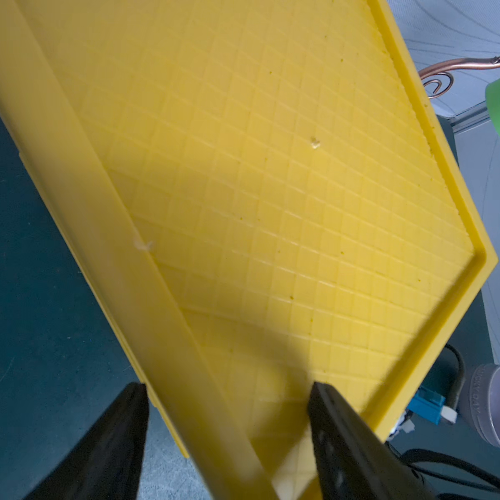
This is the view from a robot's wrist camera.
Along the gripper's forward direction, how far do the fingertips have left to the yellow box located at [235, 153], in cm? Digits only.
4.0
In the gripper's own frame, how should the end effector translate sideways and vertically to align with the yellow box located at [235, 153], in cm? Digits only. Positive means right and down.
(0.1, -7.0)
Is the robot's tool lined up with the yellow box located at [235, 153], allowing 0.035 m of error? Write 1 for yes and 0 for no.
0
